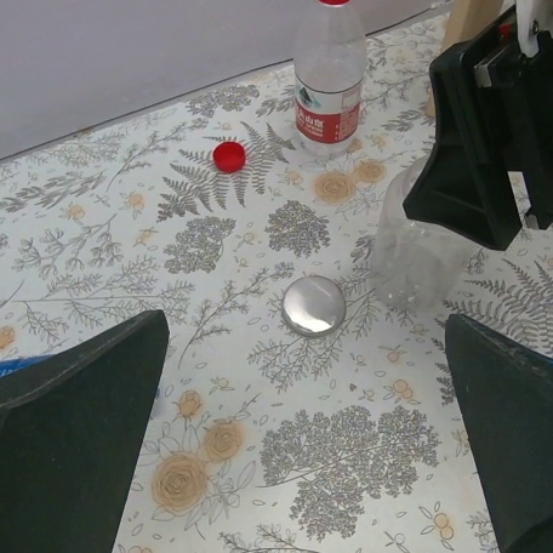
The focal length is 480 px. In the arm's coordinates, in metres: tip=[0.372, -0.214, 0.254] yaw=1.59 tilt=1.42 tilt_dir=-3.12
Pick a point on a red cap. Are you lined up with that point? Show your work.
Red cap: pixel (228, 153)
Spot straight below the gripper: (306, 453)
Error right in the image ≈ -0.081 m
Error up in the image ≈ 0.277 m
Image right, in the arm's axes = (cos(yaw), sin(yaw)) = (cos(1.59), sin(1.59)) = (-0.019, 1.000)
Image up, in the arm's axes = (-sin(yaw), cos(yaw)) = (-1.000, -0.019)
Move = error right · image right + error up · image up = -0.081 · (-0.019, 1.000) + 0.277 · (-1.000, -0.019) = (-0.275, -0.086) m
New position = tip + move = (0.372, -0.214) + (-0.275, -0.086) = (0.097, -0.300) m
Distance to move = √((-0.275)² + (-0.086)²) = 0.288 m
Lined up (within 0.02 m)? 0.288 ≥ 0.02, so no
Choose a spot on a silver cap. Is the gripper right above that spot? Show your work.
Silver cap: pixel (314, 303)
Spot straight below the gripper: (306, 453)
Error right in the image ≈ 0.005 m
Error up in the image ≈ 0.115 m
Image right, in the arm's axes = (cos(yaw), sin(yaw)) = (cos(1.59), sin(1.59)) = (-0.019, 1.000)
Image up, in the arm's axes = (-sin(yaw), cos(yaw)) = (-1.000, -0.019)
Move = error right · image right + error up · image up = 0.005 · (-0.019, 1.000) + 0.115 · (-1.000, -0.019) = (-0.115, 0.003) m
New position = tip + move = (0.372, -0.214) + (-0.115, 0.003) = (0.257, -0.211) m
Distance to move = √((-0.115)² + 0.003²) = 0.115 m
Lined up (within 0.02 m)? 0.115 ≥ 0.02, so no
